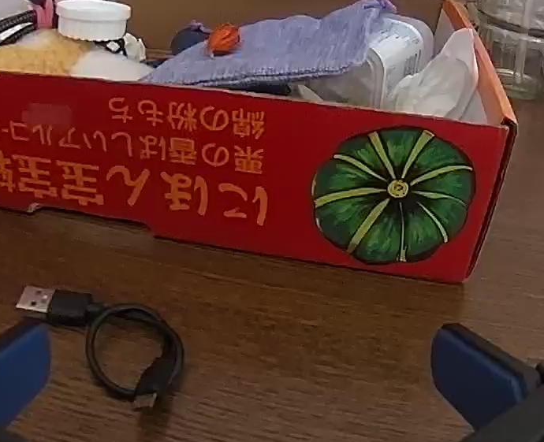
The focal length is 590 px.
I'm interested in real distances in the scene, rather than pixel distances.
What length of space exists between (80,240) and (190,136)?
7.0 centimetres

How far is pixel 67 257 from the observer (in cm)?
22.9

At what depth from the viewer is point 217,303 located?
214mm

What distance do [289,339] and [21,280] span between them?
0.348 ft

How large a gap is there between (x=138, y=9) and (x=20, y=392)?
368 millimetres

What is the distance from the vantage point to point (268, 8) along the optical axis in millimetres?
398

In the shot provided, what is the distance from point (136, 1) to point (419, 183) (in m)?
0.30

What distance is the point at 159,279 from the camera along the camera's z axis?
0.728 feet

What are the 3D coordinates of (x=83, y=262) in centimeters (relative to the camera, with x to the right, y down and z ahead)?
(-7.5, 1.7, 22.7)

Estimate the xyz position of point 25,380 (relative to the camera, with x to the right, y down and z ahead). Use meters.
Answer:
(-0.049, 0.033, 0.107)

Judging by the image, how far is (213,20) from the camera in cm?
41.1

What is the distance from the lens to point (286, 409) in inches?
6.90

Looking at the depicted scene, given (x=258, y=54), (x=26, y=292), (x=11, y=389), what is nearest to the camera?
(x=11, y=389)

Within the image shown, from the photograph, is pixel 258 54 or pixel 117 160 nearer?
pixel 117 160

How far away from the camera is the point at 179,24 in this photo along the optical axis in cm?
41.6

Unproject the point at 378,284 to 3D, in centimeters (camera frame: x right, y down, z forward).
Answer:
(4.2, 2.5, 22.8)

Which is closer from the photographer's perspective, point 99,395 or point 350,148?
point 99,395

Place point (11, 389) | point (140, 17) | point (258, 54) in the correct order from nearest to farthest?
point (11, 389)
point (258, 54)
point (140, 17)

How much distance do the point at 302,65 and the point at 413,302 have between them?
0.11 meters

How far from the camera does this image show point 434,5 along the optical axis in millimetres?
376

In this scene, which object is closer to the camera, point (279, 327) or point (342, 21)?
point (279, 327)

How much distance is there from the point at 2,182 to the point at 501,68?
36.3 centimetres

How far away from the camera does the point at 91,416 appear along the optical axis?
0.544 ft
